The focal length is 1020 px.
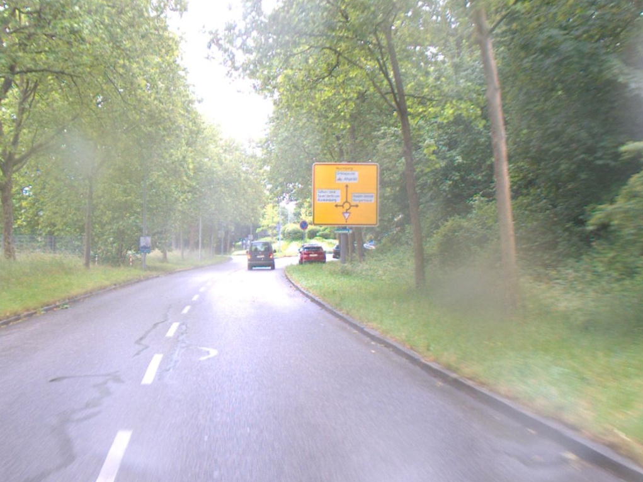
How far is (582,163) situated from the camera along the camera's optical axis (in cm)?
2124

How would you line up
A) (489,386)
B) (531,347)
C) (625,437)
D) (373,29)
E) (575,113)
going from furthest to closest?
(373,29) > (575,113) > (531,347) > (489,386) > (625,437)

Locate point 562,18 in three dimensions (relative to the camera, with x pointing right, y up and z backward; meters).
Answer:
(4.88, 4.31, -21.08)

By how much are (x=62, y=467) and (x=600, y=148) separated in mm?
15317

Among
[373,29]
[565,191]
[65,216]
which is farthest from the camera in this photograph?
[65,216]

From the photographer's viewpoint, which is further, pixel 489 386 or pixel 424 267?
pixel 424 267

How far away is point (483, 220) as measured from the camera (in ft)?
112

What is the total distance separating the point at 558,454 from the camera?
8.22 metres

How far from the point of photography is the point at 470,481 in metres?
7.06

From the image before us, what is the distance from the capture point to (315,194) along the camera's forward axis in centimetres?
4270

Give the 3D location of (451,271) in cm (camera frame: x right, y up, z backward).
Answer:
(369, -82, -2933)

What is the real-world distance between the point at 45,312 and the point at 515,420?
16.4m

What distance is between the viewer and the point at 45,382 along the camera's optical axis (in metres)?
11.6

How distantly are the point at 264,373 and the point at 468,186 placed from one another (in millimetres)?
27798

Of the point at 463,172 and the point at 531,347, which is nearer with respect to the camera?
the point at 531,347

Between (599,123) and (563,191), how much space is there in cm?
367

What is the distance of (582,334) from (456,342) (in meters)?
1.73

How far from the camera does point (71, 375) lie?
12.5m

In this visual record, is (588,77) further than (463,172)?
No

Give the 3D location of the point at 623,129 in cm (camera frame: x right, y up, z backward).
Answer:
(584, 206, -2016)

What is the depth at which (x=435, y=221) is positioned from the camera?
39618 mm

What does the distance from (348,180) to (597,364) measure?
3165 cm

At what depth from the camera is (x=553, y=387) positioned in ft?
32.5
